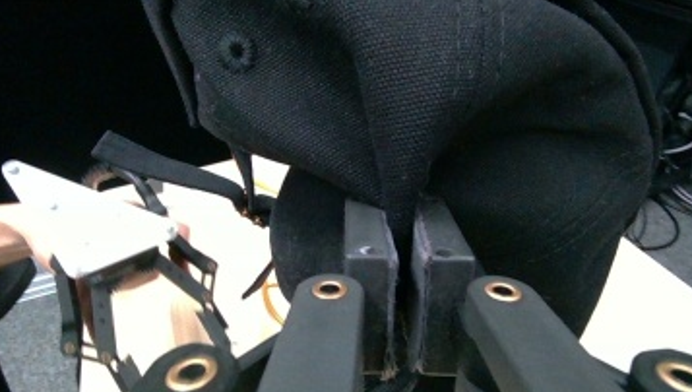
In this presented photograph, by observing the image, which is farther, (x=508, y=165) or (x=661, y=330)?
(x=661, y=330)

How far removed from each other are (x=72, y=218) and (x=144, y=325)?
22.2 centimetres

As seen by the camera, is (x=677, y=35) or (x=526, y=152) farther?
(x=677, y=35)

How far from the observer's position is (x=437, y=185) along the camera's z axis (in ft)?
0.310

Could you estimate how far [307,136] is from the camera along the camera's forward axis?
8.7 cm

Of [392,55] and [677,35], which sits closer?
[392,55]

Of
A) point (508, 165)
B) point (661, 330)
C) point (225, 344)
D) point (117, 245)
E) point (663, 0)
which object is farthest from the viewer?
point (663, 0)

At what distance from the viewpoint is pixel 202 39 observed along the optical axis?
0.273 feet

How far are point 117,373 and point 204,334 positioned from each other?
142 millimetres

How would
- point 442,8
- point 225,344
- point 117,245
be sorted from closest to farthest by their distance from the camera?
point 442,8 < point 117,245 < point 225,344

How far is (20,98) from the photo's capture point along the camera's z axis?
1.018 metres

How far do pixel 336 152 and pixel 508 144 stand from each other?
3.7 cm

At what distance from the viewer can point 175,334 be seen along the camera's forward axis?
1.370 ft

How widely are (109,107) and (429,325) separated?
124.6cm

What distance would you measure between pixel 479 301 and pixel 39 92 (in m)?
1.262

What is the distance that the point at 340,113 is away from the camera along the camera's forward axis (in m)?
0.083

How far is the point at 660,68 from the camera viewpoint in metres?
1.223

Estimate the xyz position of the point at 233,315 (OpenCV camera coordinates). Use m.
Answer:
(-0.115, 0.122, 0.433)

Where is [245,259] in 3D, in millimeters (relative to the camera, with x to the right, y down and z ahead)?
(-117, 73, 491)

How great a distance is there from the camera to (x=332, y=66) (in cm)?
7.9

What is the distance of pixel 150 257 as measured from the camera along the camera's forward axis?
294mm

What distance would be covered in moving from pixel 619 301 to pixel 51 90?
48.45 inches

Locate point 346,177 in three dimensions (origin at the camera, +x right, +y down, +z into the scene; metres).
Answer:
(0.000, -0.004, 0.088)
